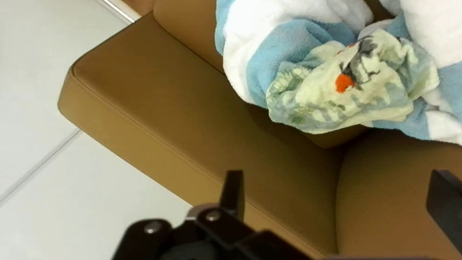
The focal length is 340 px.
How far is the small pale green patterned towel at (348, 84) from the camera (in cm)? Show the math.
Actual size ≈ 20.9 cm
Opposite edges: (267, 104), (434, 64)
Size in pixels = sqrt((434 - 267)^2 + (104 - 64)^2) = 172 px
Distance = focal length * actual size / size in pixels = 340 * 20.9 / 172 = 41.3 cm
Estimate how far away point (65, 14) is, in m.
1.071
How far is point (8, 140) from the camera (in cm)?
82.5
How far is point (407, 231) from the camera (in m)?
0.529
